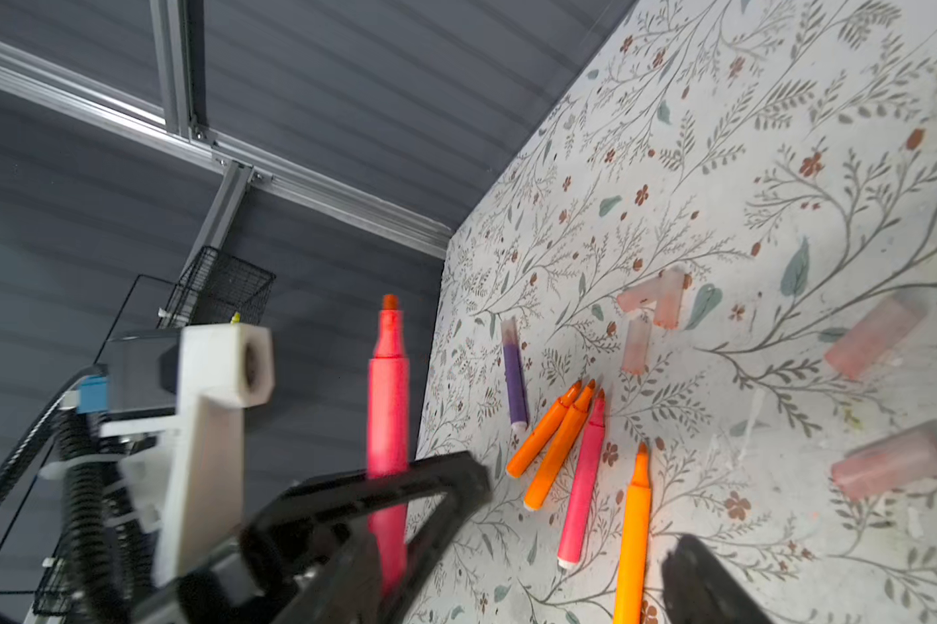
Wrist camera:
### How far forward, along the gripper's axis, is the pen caps located at x=873, y=338 from the tips of the jaws? Tell me briefly.
Around 10.5 cm to go.

### Is the pen caps located at x=873, y=338 on the left or right of the gripper as seen in the photo? Tell me briefly.
Going by the photo, right.

